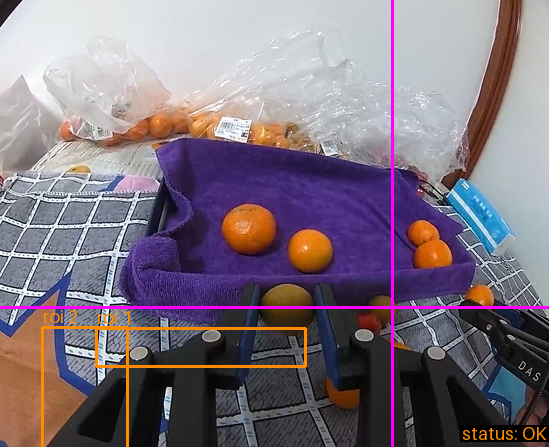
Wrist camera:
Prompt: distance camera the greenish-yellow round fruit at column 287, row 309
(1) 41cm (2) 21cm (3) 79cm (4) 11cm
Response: (4)

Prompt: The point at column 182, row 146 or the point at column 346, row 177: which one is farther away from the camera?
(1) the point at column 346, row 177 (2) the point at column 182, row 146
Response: (1)

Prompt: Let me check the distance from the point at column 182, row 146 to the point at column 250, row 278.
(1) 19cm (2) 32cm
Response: (1)

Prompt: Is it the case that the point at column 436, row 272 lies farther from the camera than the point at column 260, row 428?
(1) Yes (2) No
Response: (1)

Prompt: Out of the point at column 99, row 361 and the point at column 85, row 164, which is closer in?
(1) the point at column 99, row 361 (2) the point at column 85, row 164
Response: (1)

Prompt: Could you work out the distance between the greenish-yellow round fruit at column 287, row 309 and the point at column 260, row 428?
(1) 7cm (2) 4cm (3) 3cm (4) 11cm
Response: (1)

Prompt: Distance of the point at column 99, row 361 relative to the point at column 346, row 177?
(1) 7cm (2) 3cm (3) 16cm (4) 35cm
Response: (4)

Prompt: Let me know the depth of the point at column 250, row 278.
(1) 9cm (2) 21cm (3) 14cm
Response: (3)

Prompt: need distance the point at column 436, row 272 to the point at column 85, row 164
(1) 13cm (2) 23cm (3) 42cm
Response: (3)

